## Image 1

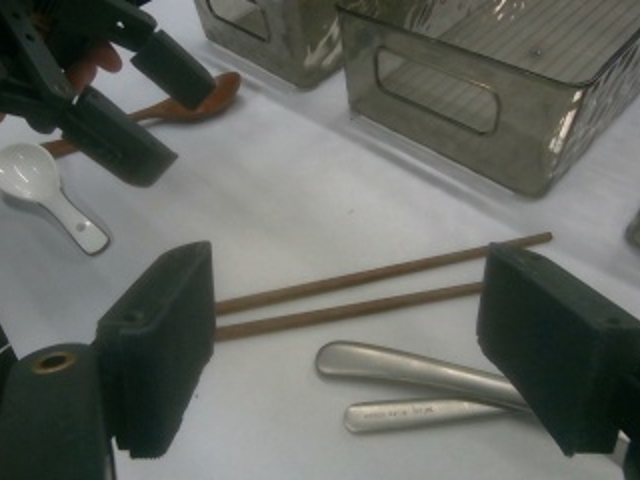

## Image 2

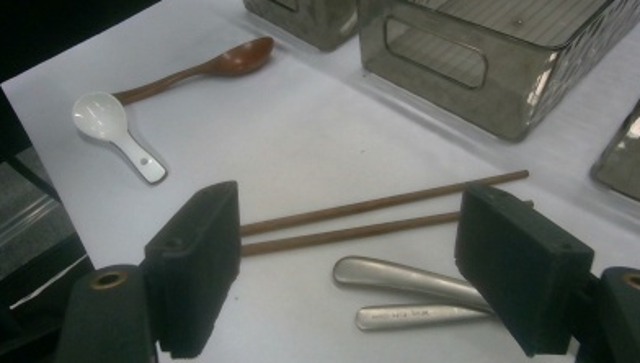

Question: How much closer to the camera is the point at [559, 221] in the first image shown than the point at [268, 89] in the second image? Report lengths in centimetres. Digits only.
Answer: 8.5

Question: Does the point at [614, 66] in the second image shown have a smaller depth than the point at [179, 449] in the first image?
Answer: No.

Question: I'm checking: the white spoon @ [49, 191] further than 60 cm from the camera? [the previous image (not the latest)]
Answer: No.

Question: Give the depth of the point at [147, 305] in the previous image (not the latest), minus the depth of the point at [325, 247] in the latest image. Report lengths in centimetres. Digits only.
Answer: -15.4

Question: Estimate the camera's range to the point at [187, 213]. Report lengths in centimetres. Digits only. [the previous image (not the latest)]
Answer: 28.4

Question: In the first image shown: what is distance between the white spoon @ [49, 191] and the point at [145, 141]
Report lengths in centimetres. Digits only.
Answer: 18.2

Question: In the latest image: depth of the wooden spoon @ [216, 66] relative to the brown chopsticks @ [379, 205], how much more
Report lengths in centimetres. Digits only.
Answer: 10.8

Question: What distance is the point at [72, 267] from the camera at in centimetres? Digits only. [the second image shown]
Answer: 31.8

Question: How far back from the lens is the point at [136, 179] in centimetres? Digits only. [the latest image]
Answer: 28.6

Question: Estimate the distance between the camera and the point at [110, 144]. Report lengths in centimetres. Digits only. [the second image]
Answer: 31.6

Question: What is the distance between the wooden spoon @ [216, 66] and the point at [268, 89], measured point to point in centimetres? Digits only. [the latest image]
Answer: 6.1

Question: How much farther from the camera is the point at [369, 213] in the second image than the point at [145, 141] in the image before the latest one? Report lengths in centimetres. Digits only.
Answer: 6.3

